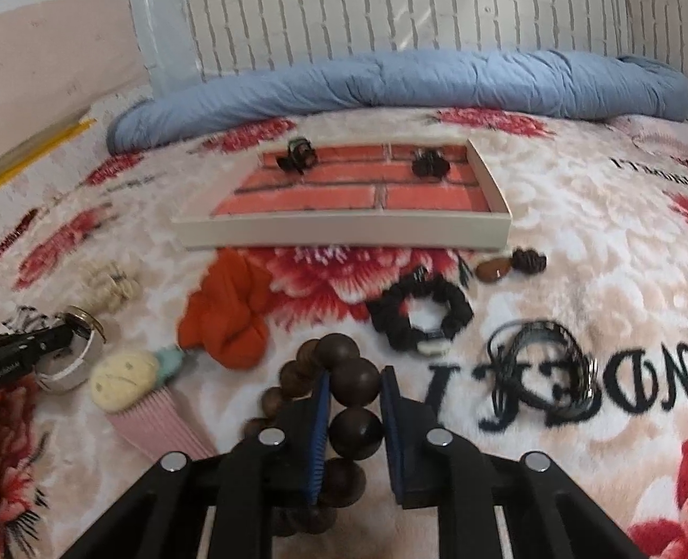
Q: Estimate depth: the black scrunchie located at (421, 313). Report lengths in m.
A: 0.219 m
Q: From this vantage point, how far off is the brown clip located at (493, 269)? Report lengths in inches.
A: 9.5 in
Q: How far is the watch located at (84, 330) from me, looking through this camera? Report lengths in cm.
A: 20.8 cm
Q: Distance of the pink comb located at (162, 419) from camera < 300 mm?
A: Yes
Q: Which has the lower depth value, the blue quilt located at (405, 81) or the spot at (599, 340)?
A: The spot at (599, 340)
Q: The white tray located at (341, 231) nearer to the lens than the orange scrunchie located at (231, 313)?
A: No
